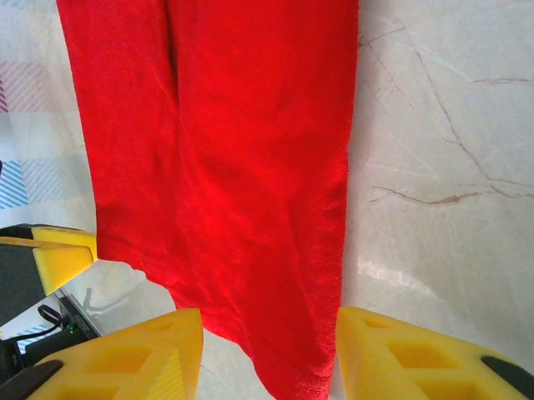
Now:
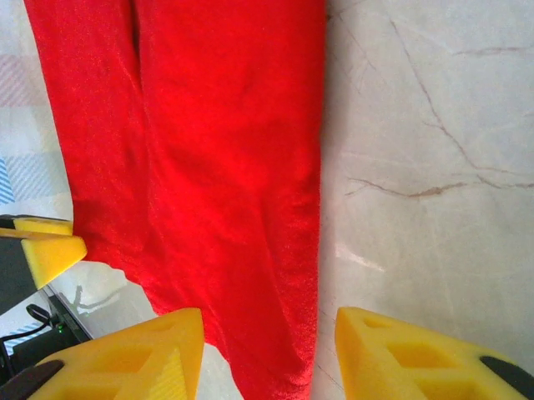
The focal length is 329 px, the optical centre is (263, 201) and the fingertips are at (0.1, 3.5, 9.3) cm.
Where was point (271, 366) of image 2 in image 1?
[295, 359]
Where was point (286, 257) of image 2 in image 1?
[314, 257]
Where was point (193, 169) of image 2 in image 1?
[225, 176]
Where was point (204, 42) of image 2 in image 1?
[243, 63]
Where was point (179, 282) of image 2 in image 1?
[204, 281]
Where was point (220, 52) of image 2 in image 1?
[258, 71]
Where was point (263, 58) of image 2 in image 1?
[299, 78]
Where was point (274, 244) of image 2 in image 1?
[302, 245]
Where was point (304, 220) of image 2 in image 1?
[332, 223]
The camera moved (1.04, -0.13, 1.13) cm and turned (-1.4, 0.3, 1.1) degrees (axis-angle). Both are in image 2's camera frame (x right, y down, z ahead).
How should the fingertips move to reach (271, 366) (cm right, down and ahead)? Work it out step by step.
In image 1: (295, 359)
Lens distortion: small
With the camera's turn undone = (295, 359) rotated by (1.4, -0.3, -1.1) degrees = (296, 349)
Shift in x = 296 - 271 = 25 px
Pixels from centre = 296 - 263 = 33 px
Depth = (focal length * move right - pixels from centre * move ahead) / shift = (329 * 1.04 - 33 * 1.13) / 25 = (342.16 - 37.29) / 25 = 304.87 / 25 = 12.2 cm
Right of the camera = (x - centre x) * depth / focal length = (271 - 263) * 12.2 / 329 = 0.3 cm
Down from the camera = (y - centre y) * depth / focal length = (366 - 201) * 12.2 / 329 = 6.1 cm
From the fingertips = (right, down, depth) - fingertips = (0.3, 6.1, 12.2) - (0.1, 3.5, 9.3) = (0.2, 2.6, 2.9) cm
Between the fingers? no
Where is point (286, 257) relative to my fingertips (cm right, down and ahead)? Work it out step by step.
In image 1: (314, 257)
Lens distortion: small
With the camera's turn undone = (314, 257) rotated by (1.4, -0.3, -1.1) degrees = (313, 248)
Shift in x = 313 - 286 = 27 px
Pixels from centre = 313 - 263 = 50 px
Depth = (focal length * move right - pixels from centre * move ahead) / shift = (329 * 1.04 - 50 * 1.13) / 27 = (342.16 - 56.5) / 27 = 285.66 / 27 = 10.6 cm
Right of the camera = (x - centre x) * depth / focal length = (286 - 263) * 10.6 / 329 = 0.7 cm
Down from the camera = (y - centre y) * depth / focal length = (257 - 201) * 10.6 / 329 = 1.8 cm
From the fingertips = (right, down, depth) - fingertips = (0.7, 1.8, 10.6) - (0.1, 3.5, 9.3) = (0.6, -1.7, 1.3) cm
Between the fingers? no
